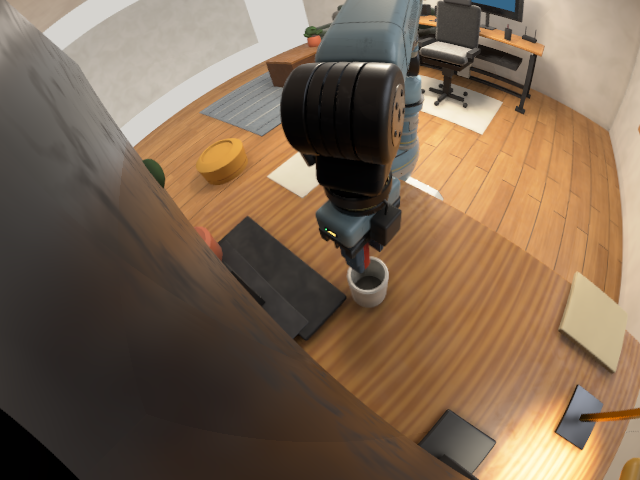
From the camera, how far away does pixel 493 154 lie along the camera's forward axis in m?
1.730

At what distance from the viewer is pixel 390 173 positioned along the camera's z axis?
238 millimetres

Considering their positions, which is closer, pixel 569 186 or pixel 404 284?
pixel 404 284

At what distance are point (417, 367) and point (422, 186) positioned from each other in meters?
1.290

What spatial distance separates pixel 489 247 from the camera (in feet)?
1.766

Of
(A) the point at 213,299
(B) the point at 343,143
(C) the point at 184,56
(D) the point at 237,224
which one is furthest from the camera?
(C) the point at 184,56

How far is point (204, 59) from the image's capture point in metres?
5.212

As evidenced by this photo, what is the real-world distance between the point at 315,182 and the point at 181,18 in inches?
280.62

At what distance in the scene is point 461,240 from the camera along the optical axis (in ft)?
1.858

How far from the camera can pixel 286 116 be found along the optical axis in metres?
0.169

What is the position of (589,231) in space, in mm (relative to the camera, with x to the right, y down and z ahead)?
(2014, -64, 1163)

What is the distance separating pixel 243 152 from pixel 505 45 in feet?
12.296

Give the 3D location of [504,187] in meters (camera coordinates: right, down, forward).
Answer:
(1.360, -0.387, 1.533)

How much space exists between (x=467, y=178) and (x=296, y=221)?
153.9 cm

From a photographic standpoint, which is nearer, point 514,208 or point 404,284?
point 404,284

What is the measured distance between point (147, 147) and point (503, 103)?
16.070 ft

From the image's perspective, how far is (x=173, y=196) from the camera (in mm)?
2224

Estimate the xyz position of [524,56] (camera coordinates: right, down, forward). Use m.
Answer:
(2.776, -2.491, 2.055)

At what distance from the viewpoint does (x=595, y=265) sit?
103.2 cm

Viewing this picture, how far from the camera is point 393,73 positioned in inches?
5.47

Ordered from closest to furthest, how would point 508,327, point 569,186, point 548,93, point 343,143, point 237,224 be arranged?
1. point 343,143
2. point 508,327
3. point 237,224
4. point 569,186
5. point 548,93

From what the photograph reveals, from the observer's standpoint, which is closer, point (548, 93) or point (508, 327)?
point (508, 327)

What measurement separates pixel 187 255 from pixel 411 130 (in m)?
1.034
